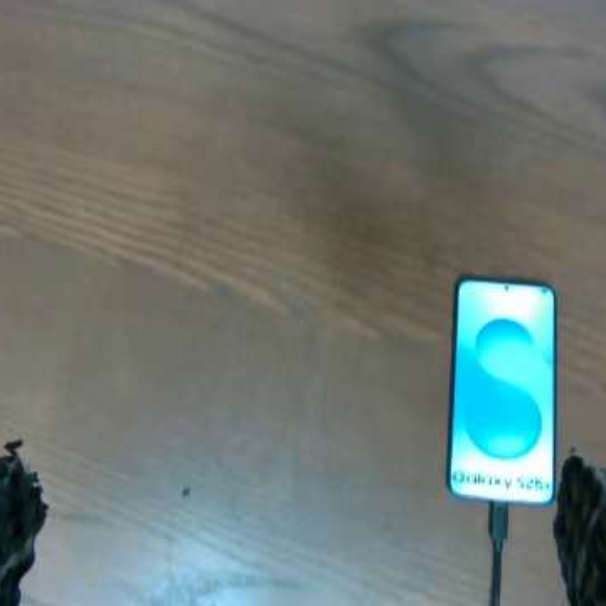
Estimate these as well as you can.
Tell me the width of the phone located at <504, 394> in the real world. Report lengths in centimeters. Roughly is fine. Leave out the unit.
Answer: 8
Please tell me how long the phone located at <504, 394> is. Report lengths in centimeters. Roughly is fine. Leave out the unit.
Answer: 16
From this vantage point, how far off is the phone located at <504, 394> in centimeters? Roughly is fine. Leave out the unit.
Answer: 39
